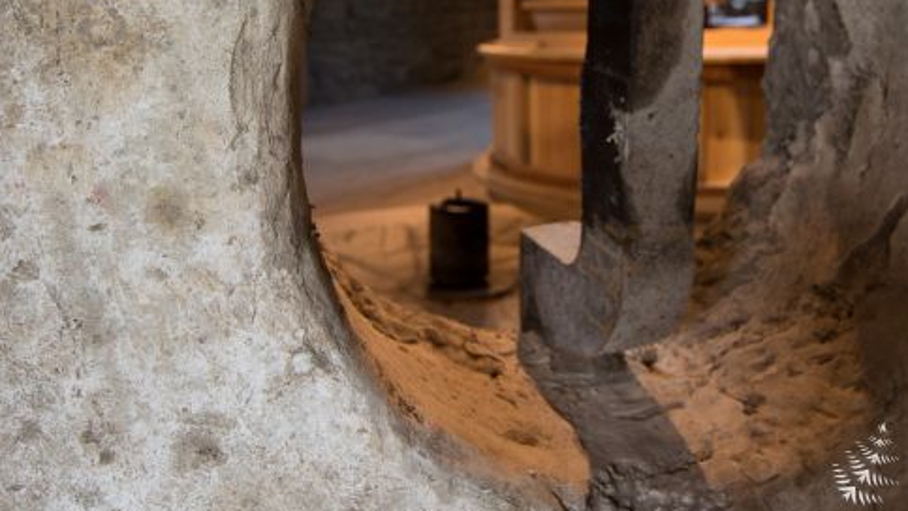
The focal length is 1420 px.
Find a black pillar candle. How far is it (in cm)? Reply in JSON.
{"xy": [459, 243], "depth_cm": 295.4}
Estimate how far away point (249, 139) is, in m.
1.62
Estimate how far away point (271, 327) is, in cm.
163.8
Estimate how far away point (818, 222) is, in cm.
209.3
